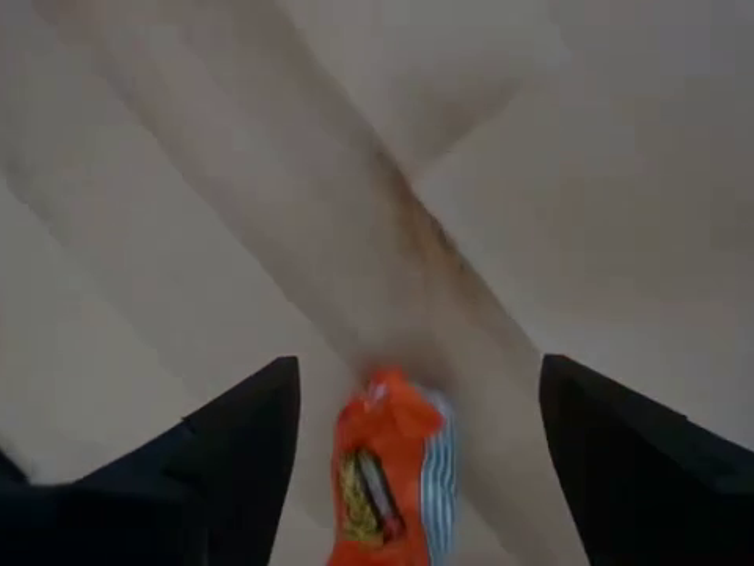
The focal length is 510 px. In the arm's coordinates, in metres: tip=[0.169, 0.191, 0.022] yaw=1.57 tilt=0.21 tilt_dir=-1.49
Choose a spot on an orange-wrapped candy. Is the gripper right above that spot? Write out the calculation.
Orange-wrapped candy: pixel (390, 464)
Spot straight below the gripper: (426, 319)
Offset right in the image ≈ -0.005 m
Offset up in the image ≈ -0.028 m
Image right, in the arm's axes = (cos(yaw), sin(yaw)) = (cos(1.57), sin(1.57)) = (0.001, 1.000)
Image up, in the arm's axes = (-sin(yaw), cos(yaw)) = (-1.000, 0.001)
Move = offset right * image right + offset up * image up = -0.005 * (0.001, 1.000) + (-0.028) * (-1.000, 0.001) = (0.028, -0.005) m
New position = tip + move = (0.169, 0.191) + (0.028, -0.005) = (0.197, 0.186) m
Length of the move = sqrt(0.028^2 + (-0.005)^2) = 0.028 m
Lined up (within 0.02 m)? 0.028 >= 0.02, so no
